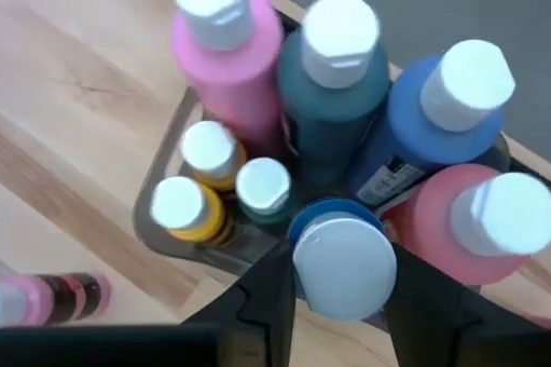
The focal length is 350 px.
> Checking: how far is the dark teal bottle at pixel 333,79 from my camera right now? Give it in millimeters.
139 mm
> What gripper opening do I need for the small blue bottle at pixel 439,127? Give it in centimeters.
4.4 cm
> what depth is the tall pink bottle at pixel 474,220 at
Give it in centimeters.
11.9 cm
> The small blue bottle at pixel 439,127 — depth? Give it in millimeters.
144 mm
